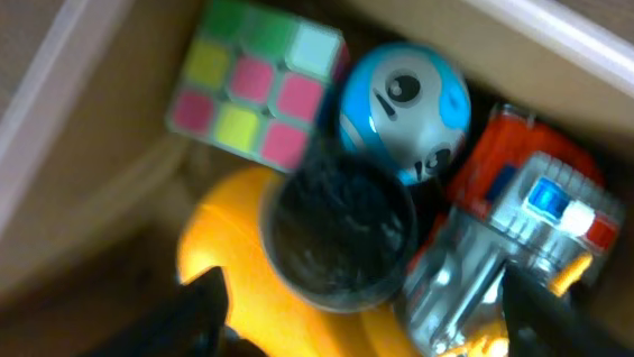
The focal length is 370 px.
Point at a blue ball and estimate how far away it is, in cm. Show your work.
Position in the image: (405, 106)
Opposite edges: (350, 75), (462, 143)
Apparent size = sqrt((462 - 350)^2 + (143 - 75)^2) = 131 px
Physical size ≈ 5.2 cm
Distance from the camera = focal length * physical size / apparent size = 370 * 5.2 / 131 = 14.7 cm
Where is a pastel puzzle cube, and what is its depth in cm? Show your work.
Position in the image: (265, 60)
Opposite edges: (232, 151), (284, 12)
Apparent size = sqrt((284 - 232)^2 + (151 - 12)^2) = 148 px
Physical size ≈ 5.9 cm
Distance from the camera = focal length * physical size / apparent size = 370 * 5.9 / 148 = 14.8 cm
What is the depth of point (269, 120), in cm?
14.6
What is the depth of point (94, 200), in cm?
15.7
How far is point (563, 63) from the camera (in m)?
0.106
